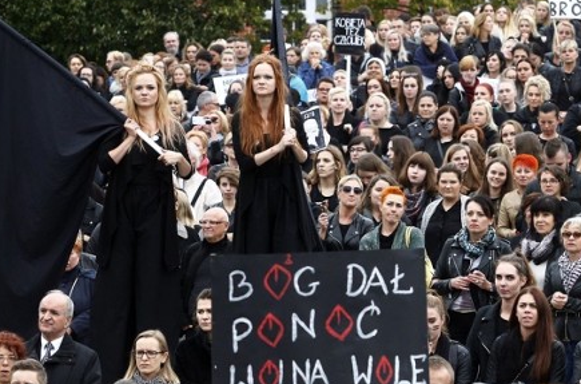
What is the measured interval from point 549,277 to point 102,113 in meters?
3.55

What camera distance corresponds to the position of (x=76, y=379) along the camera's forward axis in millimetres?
14549

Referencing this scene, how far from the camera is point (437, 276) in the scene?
57.0ft

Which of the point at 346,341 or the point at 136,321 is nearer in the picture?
the point at 346,341

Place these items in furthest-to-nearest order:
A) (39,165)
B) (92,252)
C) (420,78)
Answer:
(420,78) > (92,252) > (39,165)

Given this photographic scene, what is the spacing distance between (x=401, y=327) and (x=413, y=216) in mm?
7329

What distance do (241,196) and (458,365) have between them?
2.01 m

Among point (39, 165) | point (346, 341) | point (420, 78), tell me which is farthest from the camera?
point (420, 78)

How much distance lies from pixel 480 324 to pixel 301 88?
9233 millimetres

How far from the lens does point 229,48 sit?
86.7ft

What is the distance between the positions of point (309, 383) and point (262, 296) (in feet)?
1.62

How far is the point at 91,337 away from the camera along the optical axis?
15.1 metres

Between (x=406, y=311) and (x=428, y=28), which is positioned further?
(x=428, y=28)

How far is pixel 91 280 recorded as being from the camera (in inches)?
666

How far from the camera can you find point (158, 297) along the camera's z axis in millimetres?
15034

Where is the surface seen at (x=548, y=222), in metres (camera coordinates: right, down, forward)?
(1.85, 0.22, 17.13)

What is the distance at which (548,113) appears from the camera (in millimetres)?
20864

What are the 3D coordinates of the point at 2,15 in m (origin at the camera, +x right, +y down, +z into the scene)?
(-4.38, -2.68, 36.36)

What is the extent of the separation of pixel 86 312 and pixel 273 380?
203 inches

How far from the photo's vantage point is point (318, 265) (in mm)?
11935

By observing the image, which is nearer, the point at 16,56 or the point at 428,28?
the point at 16,56

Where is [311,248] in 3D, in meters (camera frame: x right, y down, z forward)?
(0.13, 0.35, 14.75)

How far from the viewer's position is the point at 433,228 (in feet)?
60.7
